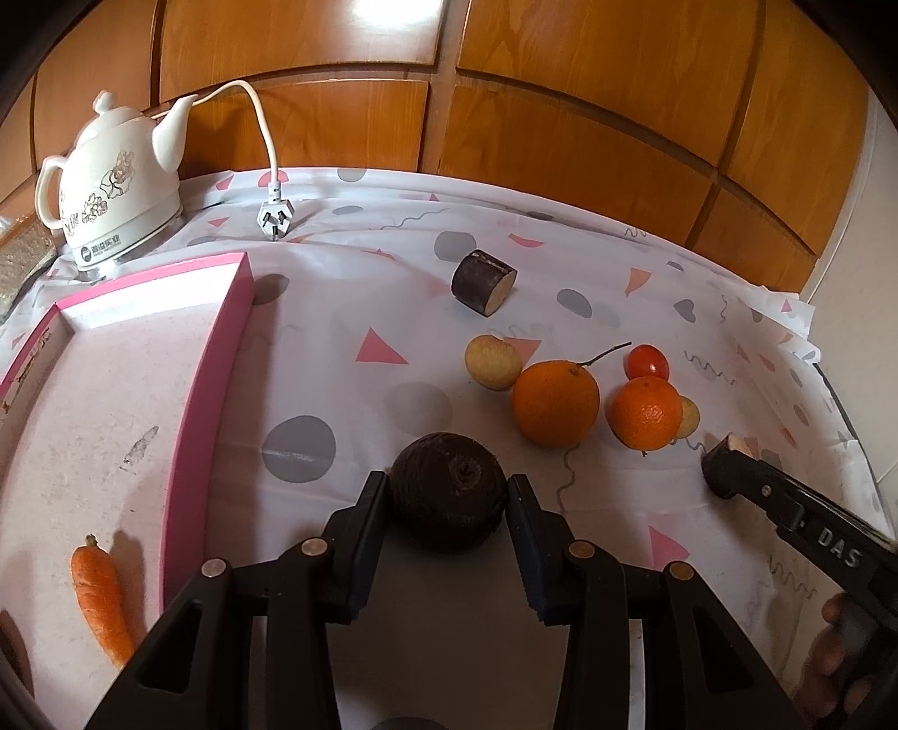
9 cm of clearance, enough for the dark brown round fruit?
Yes.
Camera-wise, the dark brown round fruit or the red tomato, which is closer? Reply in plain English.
Of the dark brown round fruit and the red tomato, the shallower in depth is the dark brown round fruit.
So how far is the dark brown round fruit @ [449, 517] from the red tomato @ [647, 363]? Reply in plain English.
Measured point to point, the dark brown round fruit and the red tomato are 15.7 cm apart.
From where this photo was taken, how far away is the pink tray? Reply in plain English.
The z-distance from the camera to the pink tray is 11.3 cm.
